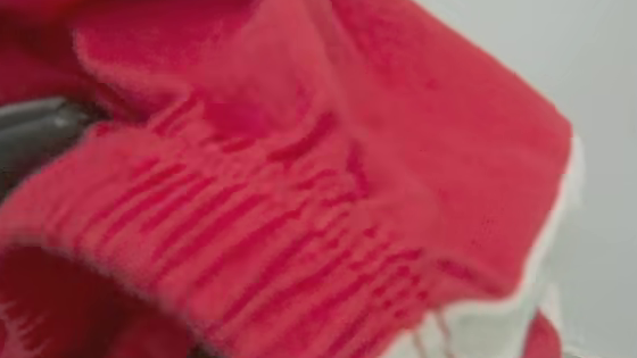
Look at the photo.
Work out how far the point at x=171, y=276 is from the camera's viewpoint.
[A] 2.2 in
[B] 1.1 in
[A] 2.2 in
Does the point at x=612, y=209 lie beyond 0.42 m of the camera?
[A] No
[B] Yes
[B] Yes
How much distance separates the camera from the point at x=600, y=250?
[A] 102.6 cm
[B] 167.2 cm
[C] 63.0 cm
[C] 63.0 cm
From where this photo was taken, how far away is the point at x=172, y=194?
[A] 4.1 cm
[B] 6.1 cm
[B] 6.1 cm
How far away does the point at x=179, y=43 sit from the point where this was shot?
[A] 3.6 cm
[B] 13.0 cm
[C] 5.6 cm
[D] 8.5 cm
[D] 8.5 cm
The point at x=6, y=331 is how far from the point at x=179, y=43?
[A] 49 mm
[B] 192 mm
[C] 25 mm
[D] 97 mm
[A] 49 mm
